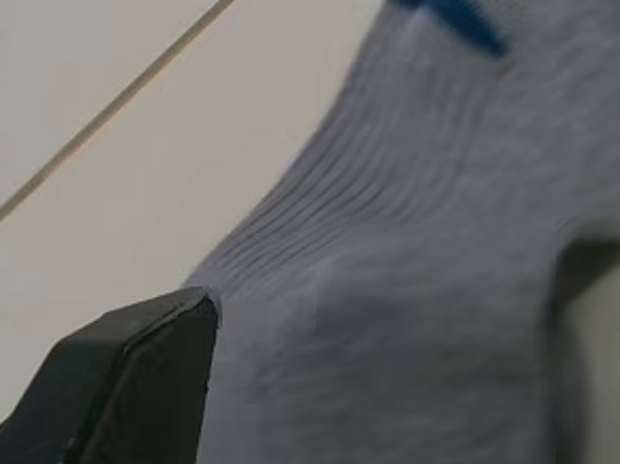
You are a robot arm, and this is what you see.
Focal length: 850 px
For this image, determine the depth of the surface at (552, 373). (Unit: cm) 13 cm
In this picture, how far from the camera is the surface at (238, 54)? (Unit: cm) 23 cm
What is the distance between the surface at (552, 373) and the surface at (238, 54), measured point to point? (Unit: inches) 5 in
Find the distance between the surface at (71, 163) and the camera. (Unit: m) 0.26 m
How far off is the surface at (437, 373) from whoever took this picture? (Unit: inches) 5 in
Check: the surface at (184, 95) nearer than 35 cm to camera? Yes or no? Yes
